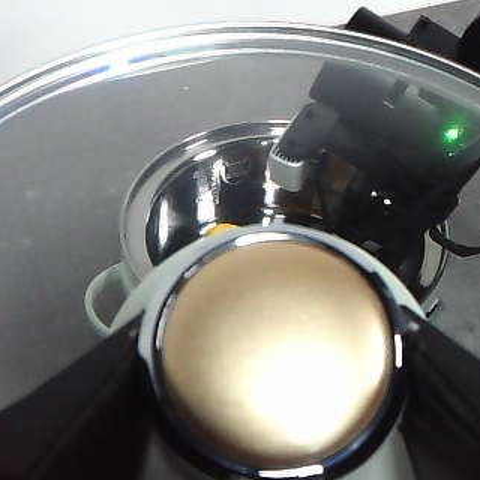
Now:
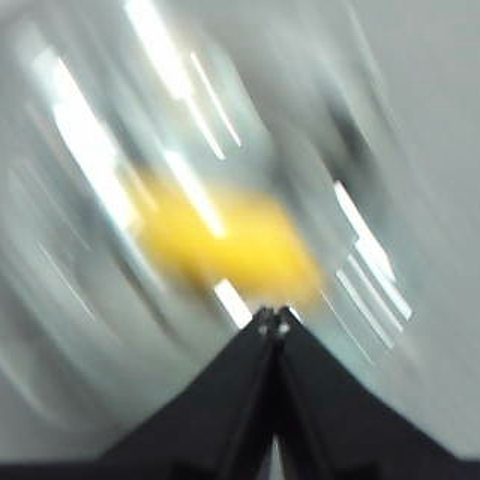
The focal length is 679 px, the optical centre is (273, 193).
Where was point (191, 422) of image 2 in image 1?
on the gripper
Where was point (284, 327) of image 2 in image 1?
on the gripper
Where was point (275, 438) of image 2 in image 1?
on the gripper
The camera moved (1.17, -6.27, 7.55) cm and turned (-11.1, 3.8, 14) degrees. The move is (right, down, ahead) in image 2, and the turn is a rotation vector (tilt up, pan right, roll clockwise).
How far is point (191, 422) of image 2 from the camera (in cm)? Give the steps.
Same point in image 1: it moves with the camera, so can't triangulate
Depth by eye ≈ 8.7 cm
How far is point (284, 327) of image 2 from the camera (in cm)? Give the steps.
Same point in image 1: it moves with the camera, so can't triangulate
Depth by eye ≈ 12.0 cm
